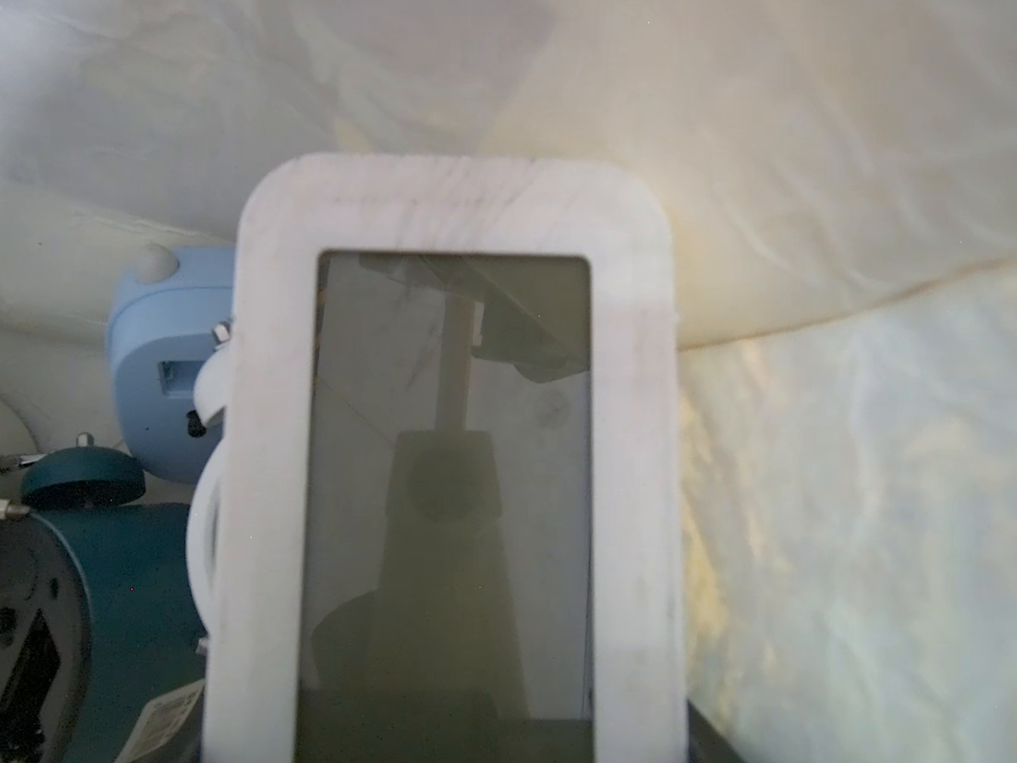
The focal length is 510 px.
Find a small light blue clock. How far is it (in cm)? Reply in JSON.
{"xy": [164, 360], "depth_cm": 15.9}
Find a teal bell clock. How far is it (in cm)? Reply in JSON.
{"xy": [74, 634], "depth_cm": 13.4}
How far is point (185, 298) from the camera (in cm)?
15.3
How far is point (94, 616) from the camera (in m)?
0.135
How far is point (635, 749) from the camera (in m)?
0.074
